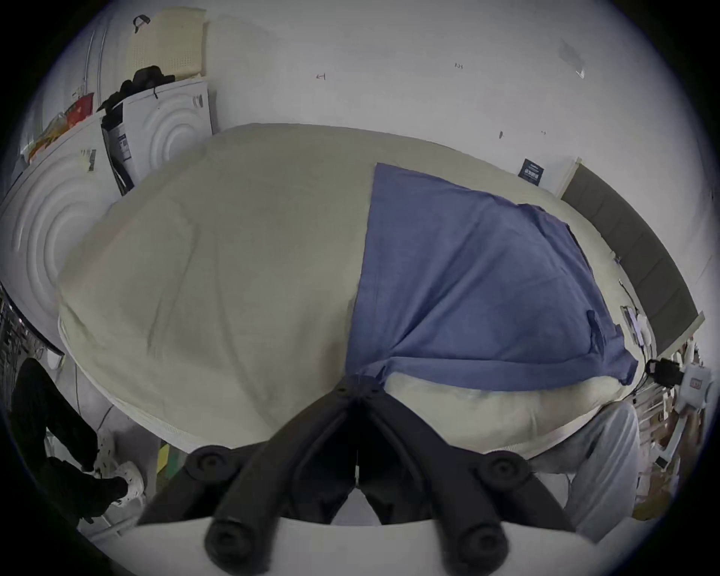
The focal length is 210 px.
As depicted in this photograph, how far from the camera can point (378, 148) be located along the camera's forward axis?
585 millimetres

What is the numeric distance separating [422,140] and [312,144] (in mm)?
649

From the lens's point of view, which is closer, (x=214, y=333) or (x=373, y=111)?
(x=214, y=333)

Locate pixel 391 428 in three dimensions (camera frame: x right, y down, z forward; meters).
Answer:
(0.011, 0.050, 0.066)

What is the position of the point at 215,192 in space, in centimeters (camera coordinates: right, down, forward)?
(-28.5, -19.0, 32.8)

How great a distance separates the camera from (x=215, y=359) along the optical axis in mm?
164

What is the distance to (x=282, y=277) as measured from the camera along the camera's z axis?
22.7cm

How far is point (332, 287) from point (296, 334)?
0.065 meters

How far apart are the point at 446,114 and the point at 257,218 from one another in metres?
1.087

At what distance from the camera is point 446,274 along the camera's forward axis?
0.255m

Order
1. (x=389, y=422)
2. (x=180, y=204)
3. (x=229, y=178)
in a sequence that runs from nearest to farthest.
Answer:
(x=389, y=422) → (x=180, y=204) → (x=229, y=178)

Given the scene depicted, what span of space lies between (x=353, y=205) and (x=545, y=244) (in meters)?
0.446

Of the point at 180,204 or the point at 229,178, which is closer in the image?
the point at 180,204

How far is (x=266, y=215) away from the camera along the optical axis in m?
0.291

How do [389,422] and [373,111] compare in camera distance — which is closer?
[389,422]

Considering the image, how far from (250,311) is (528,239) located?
513 mm

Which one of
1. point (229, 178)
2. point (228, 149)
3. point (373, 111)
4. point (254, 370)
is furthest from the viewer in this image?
point (373, 111)

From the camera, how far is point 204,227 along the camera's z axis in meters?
0.264

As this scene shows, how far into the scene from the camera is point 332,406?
0.263ft

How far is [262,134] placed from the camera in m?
0.638

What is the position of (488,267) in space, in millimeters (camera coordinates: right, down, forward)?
(187, -32, 274)

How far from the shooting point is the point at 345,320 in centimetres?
20.5

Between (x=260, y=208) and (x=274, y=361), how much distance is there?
0.812 ft
